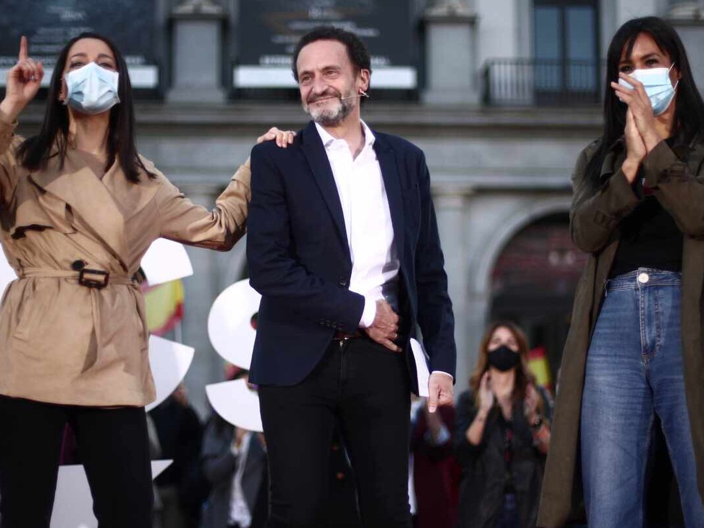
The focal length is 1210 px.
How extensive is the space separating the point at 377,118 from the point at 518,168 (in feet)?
8.27

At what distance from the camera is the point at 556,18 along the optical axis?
2119cm

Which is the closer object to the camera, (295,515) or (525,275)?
(295,515)

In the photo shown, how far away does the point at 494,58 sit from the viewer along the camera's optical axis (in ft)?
67.7

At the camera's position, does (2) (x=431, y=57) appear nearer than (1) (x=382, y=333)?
No

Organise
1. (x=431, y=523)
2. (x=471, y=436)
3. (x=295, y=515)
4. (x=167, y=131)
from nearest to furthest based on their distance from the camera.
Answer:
(x=295, y=515) → (x=471, y=436) → (x=431, y=523) → (x=167, y=131)

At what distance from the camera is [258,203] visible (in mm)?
4227

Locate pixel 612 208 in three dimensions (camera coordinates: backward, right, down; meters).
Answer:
(-4.06, 0.88, -0.19)

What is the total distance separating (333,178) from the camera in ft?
13.9

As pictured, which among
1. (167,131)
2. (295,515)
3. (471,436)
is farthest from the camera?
(167,131)

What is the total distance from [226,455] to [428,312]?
6111 millimetres

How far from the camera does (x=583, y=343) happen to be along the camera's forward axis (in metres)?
4.21

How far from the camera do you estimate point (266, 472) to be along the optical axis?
952 centimetres

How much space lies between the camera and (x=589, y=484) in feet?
13.5

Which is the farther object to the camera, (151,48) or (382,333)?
(151,48)

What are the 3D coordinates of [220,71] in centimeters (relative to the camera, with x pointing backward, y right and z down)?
(-2051, -223, -326)

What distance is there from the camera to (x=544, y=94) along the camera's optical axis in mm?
20651

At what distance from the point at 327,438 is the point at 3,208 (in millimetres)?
1423

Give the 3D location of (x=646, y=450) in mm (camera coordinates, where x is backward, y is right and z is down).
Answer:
(-4127, 1011, 642)

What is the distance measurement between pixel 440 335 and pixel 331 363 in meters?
0.47

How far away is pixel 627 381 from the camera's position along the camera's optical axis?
4.09m

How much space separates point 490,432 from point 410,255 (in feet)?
12.8

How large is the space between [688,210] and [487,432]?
13.7 feet
